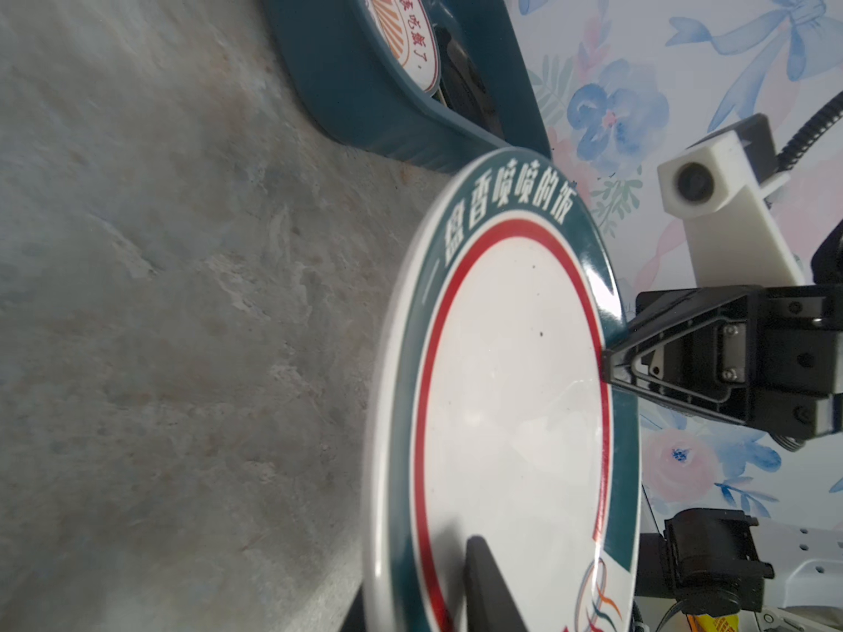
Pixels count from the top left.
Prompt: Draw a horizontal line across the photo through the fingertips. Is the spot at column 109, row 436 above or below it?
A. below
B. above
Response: B

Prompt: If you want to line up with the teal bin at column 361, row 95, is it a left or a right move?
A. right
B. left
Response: B

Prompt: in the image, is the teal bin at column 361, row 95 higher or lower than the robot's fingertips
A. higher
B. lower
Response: A

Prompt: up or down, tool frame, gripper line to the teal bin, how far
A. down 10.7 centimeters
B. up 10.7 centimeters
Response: B

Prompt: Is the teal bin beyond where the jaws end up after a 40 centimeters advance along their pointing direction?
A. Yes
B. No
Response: B

